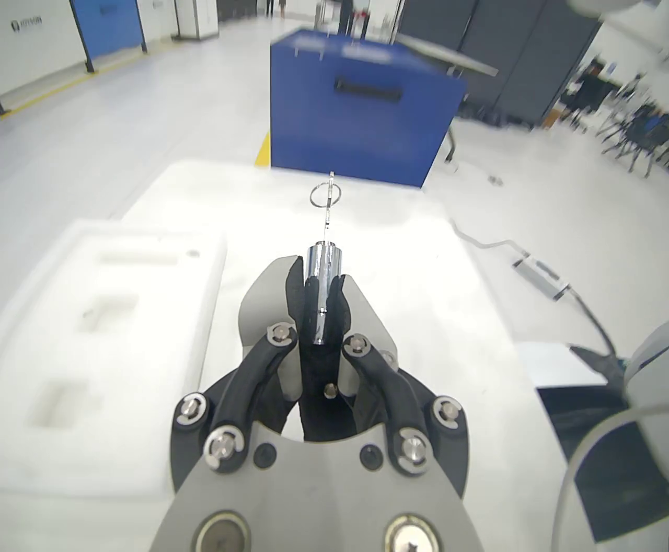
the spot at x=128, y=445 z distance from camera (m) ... 0.2
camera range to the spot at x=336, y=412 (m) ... 0.1
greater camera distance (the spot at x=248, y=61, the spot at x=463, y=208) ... spot at x=248, y=61
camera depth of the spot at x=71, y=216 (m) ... 1.2
